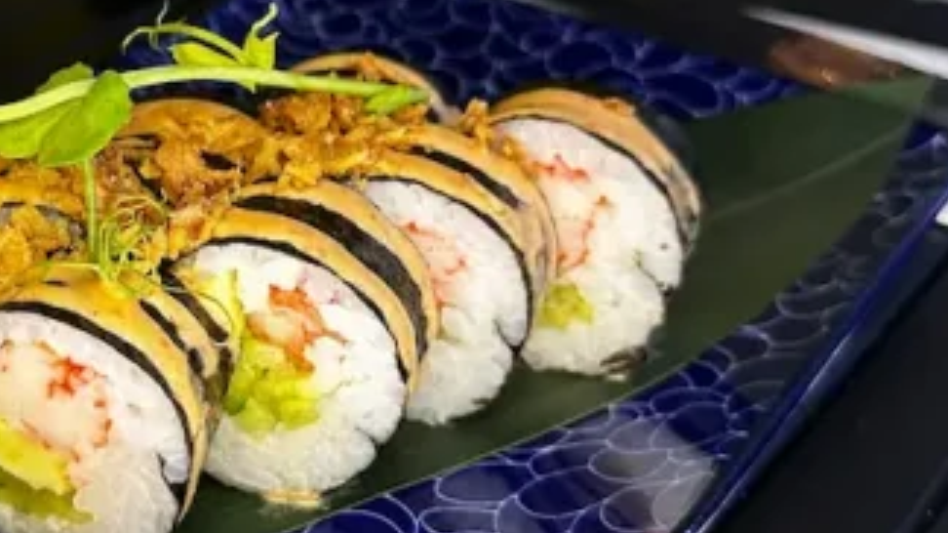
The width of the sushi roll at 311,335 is 1.6 in.
